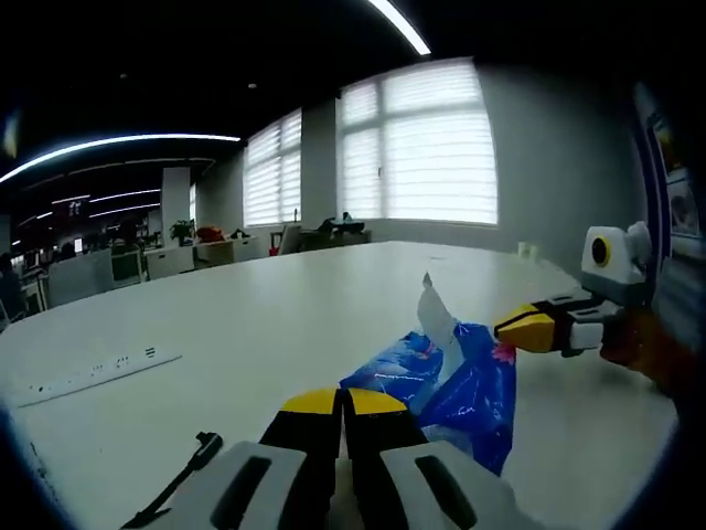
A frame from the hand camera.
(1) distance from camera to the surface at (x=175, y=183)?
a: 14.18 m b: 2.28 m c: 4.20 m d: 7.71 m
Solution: c
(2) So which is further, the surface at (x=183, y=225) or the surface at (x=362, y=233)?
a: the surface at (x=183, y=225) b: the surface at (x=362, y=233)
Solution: a
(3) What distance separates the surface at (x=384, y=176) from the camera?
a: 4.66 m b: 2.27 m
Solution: b
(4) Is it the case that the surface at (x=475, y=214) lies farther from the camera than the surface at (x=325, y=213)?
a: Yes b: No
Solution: b
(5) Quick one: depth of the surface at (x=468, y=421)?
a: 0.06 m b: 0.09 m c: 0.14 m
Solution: b
